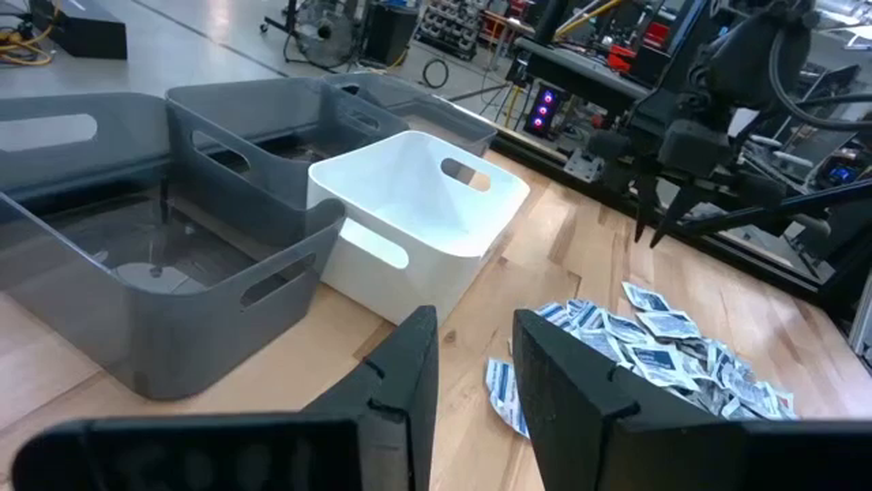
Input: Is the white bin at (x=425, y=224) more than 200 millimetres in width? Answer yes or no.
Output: no
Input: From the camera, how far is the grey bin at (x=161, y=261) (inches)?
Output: roughly 13.5 inches
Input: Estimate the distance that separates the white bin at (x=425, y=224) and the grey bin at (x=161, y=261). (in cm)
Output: roughly 24.7 centimetres
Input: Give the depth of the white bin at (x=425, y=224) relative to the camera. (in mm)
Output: roughly 480 millimetres
